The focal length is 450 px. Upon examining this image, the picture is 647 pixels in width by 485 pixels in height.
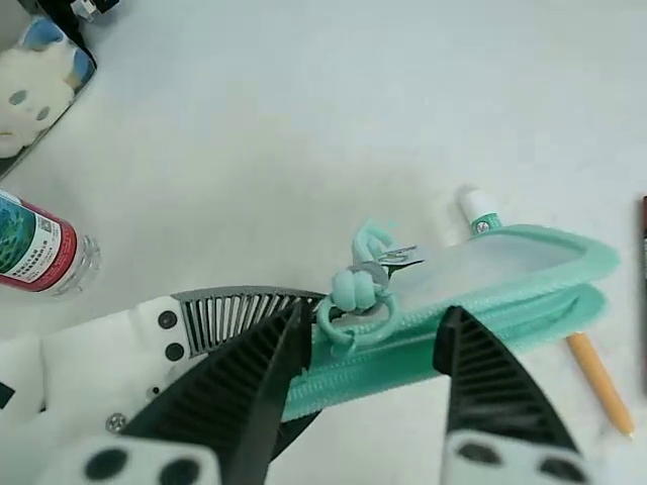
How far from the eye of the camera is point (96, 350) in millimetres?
145

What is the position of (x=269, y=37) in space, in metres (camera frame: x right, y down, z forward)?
(-0.064, -0.203, 0.452)

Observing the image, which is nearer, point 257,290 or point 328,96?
point 257,290

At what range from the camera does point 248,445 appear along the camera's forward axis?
88 mm

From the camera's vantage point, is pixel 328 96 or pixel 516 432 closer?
pixel 516 432

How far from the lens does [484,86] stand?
0.388 meters

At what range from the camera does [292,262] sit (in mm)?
369

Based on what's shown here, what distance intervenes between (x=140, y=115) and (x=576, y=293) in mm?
422

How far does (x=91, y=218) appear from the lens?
41.9 cm

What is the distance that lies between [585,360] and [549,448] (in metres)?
0.262

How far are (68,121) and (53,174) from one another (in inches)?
2.33

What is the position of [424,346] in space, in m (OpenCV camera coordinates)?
(0.031, 0.035, 0.156)

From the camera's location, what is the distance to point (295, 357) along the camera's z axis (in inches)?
5.01

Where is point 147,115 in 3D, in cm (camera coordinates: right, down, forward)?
(-18.3, -12.4, 44.7)

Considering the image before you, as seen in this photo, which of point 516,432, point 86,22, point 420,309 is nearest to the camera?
point 516,432

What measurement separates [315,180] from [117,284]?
7.54 inches

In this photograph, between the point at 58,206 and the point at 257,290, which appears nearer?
the point at 257,290

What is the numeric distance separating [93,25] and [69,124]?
127 mm

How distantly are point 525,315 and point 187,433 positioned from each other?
125 millimetres

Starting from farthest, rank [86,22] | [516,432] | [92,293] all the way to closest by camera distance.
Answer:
1. [86,22]
2. [92,293]
3. [516,432]

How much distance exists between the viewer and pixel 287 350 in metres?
0.119

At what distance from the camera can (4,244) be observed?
12.01 inches

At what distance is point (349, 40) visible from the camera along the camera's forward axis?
17.00 inches
